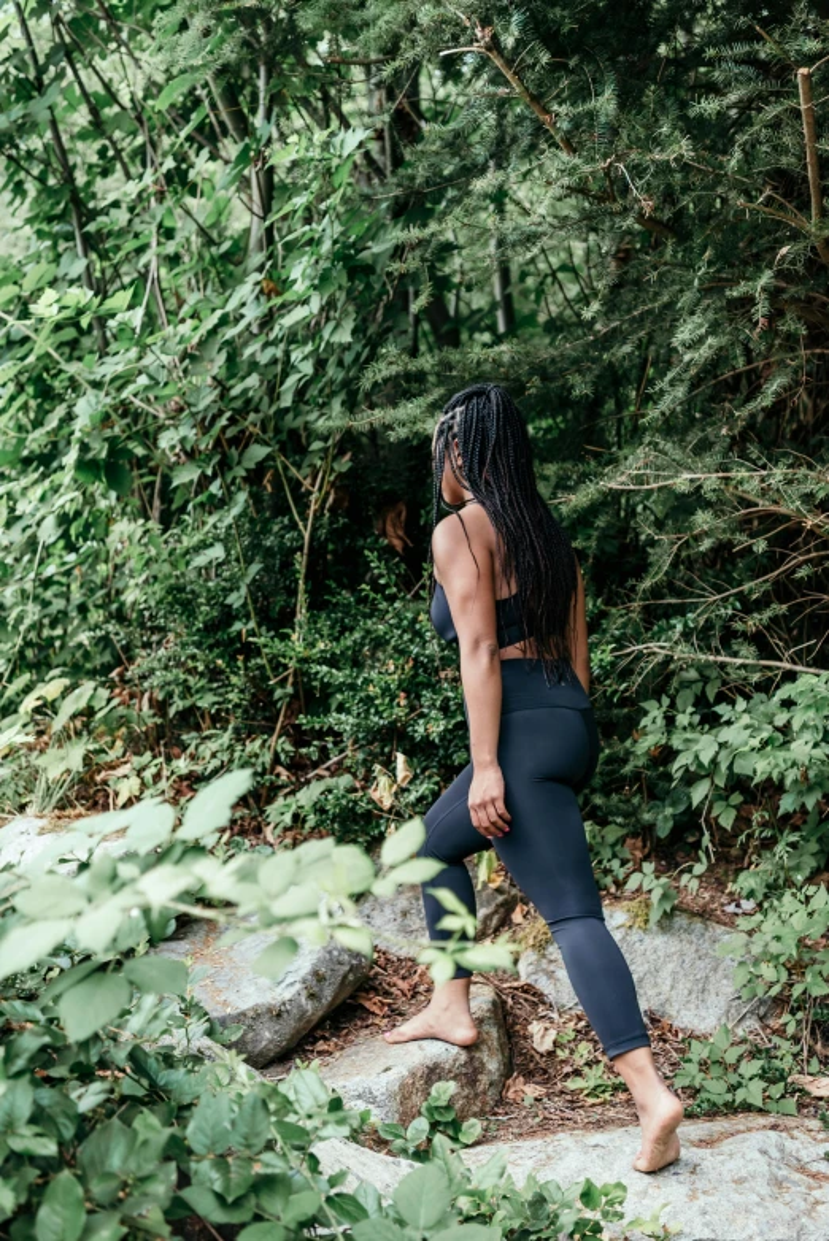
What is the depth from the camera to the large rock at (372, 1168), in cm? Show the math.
Edges: (314, 1147), (405, 1176)
Actual size across the line of sight ~ 20.2 cm
Apparent size = sqrt((405 - 314)**2 + (1176 - 1147)**2) = 96 px
Focal length ~ 1130 px
Distance from the camera = focal length * actual size / apparent size = 1130 * 20.2 / 96 = 237.8 cm
